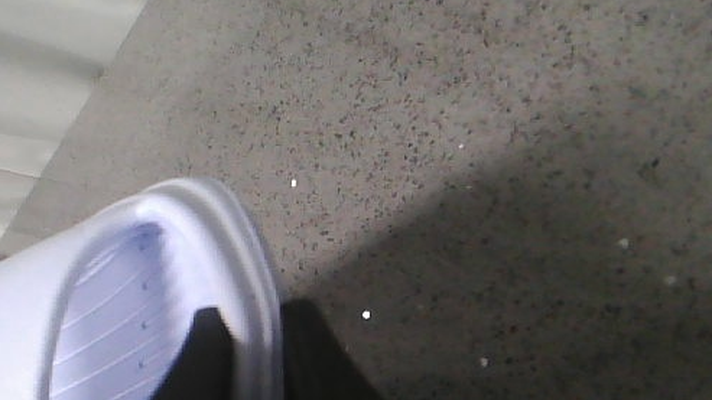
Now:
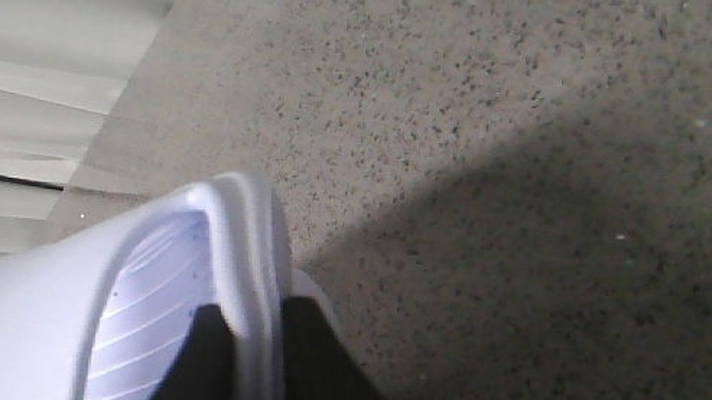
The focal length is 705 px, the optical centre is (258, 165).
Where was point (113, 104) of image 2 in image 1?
[44, 166]
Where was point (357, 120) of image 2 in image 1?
[275, 141]
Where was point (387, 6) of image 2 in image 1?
[295, 49]
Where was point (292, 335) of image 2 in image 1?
on the gripper
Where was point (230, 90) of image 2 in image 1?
[161, 135]
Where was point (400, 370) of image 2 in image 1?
hidden
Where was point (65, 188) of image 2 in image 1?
out of view
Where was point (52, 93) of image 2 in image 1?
out of view
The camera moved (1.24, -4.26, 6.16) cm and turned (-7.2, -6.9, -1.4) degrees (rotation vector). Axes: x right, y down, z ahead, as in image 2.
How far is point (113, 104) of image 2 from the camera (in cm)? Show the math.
Match in image 1: (44, 166)
Lens distortion: small
Without the rotation = (44, 166) rotated by (7.2, 6.9, 1.4) degrees = (134, 74)
Shift in y = 74 - 104 = -30 px
Pixels from centre = 74 - 165 = -91 px
Depth = (focal length * move down - pixels from centre * move ahead) / shift = (705 * (-4.26) - (-91) * 6.16) / (-30) = (-3003.3 - (-560.56)) / (-30) = -2442.74 / (-30) = 81.4 cm
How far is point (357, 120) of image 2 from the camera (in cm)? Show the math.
Match in image 1: (275, 141)
Lens distortion: small
Without the rotation = (275, 141) rotated by (7.2, 6.9, 1.4) degrees = (363, 52)
Shift in y = 52 - 120 = -68 px
Pixels from centre = 52 - 165 = -113 px
Depth = (focal length * move down - pixels from centre * move ahead) / shift = (705 * (-4.26) - (-113) * 6.16) / (-68) = (-3003.3 - (-696.08)) / (-68) = -2307.22 / (-68) = 33.9 cm
